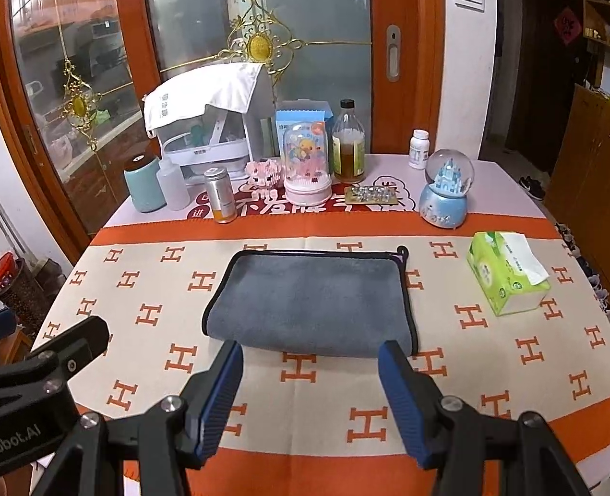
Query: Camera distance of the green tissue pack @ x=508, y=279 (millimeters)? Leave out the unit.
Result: 359
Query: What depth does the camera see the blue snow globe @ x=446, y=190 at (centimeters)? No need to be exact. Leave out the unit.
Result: 51
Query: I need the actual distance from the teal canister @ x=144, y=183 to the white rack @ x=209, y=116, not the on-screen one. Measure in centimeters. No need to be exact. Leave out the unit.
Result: 22
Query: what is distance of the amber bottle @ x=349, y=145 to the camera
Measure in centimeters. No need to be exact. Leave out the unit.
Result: 62
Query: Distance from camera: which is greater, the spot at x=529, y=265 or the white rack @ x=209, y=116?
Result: white rack @ x=209, y=116
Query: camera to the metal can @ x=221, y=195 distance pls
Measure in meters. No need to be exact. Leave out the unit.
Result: 0.57
